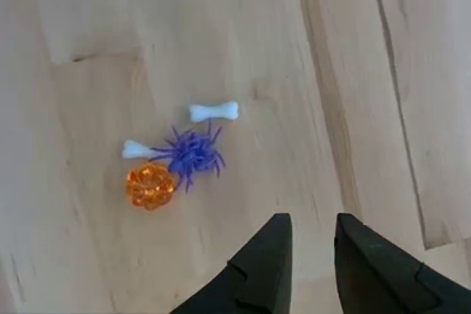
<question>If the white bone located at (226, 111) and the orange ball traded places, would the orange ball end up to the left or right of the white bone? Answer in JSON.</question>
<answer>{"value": "right"}</answer>
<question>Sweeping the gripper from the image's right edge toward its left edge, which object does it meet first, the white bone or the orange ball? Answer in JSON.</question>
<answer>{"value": "the white bone"}</answer>
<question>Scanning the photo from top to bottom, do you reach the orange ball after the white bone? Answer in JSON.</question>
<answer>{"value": "yes"}</answer>
